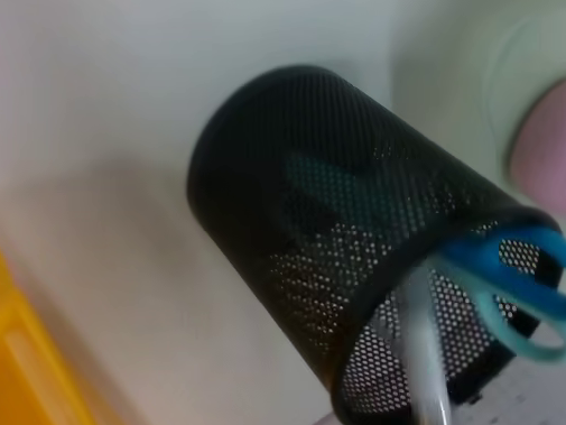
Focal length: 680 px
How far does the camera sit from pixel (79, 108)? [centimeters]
Maybe 22 cm.
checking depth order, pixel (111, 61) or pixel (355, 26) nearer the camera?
Pixel (111, 61), I think.
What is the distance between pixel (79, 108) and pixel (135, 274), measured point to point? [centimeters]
Straight line: 7 cm.
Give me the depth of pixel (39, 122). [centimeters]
Close to 21 cm.
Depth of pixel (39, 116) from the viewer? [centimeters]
It's 21 cm away.
